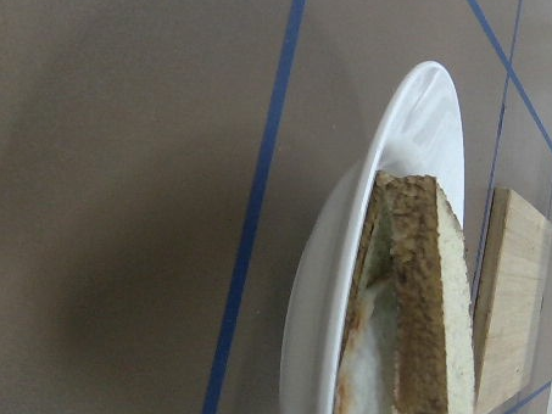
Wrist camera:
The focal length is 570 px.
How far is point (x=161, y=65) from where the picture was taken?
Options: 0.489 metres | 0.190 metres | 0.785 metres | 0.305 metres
0.190 metres

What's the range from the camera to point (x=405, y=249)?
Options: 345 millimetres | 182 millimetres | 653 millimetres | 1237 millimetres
182 millimetres

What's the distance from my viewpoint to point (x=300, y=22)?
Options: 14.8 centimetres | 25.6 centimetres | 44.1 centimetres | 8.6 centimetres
25.6 centimetres

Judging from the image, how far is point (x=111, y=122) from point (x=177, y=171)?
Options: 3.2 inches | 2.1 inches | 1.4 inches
1.4 inches

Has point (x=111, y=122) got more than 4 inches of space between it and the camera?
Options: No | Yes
Yes

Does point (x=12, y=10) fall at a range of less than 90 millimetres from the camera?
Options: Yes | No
No

